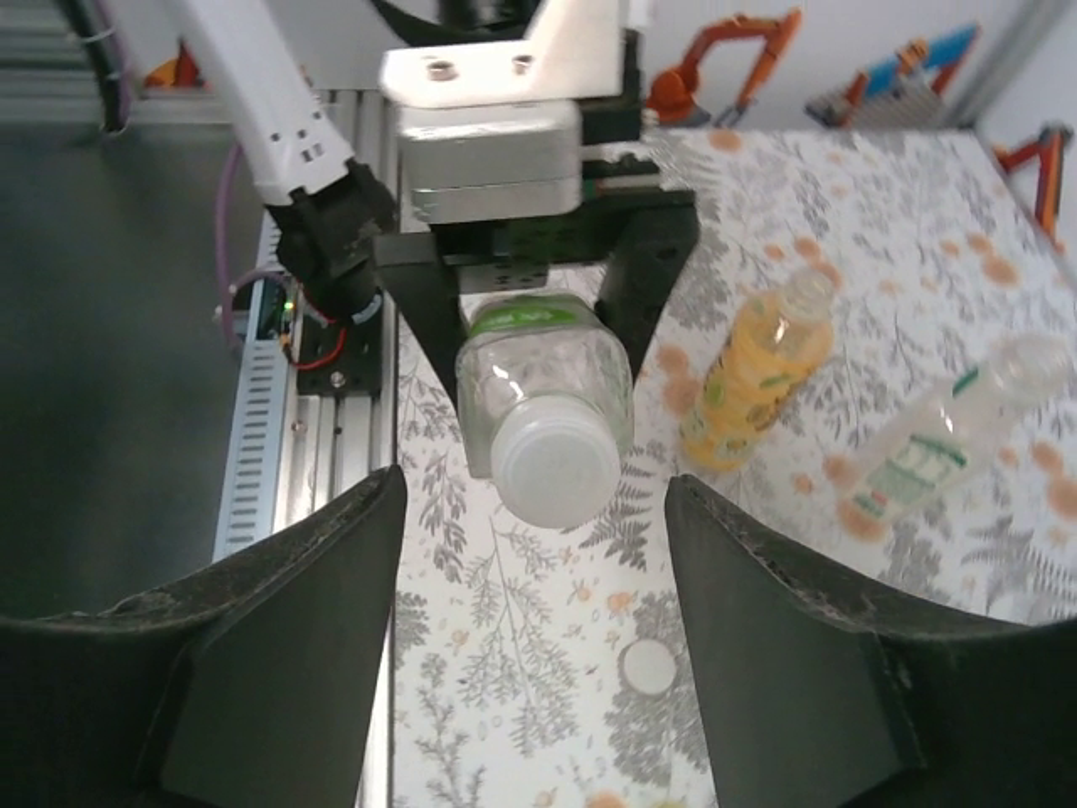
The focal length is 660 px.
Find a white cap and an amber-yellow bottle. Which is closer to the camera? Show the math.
White cap: pixel (556, 458), depth ≈ 16.4 cm
Amber-yellow bottle: pixel (779, 340), depth ≈ 40.8 cm
Comparison: 16.4 < 40.8
Answer: white cap
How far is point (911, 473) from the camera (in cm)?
47.6
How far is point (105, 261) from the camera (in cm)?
61.7
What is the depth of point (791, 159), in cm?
77.1
